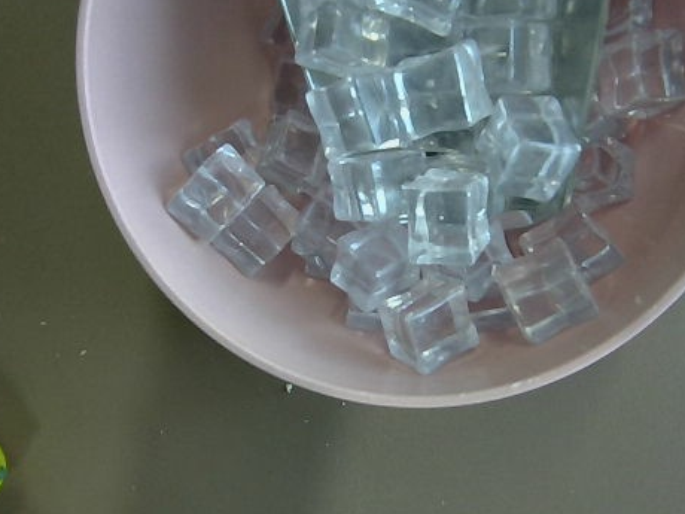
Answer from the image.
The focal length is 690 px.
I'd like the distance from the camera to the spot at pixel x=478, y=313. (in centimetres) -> 22.8
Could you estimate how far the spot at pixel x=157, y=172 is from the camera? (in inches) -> 9.4
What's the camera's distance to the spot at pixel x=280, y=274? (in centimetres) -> 26.2
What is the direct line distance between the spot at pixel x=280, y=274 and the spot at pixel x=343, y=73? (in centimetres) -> 8.5
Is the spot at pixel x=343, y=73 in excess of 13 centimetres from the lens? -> yes
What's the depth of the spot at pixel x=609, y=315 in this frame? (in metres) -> 0.207
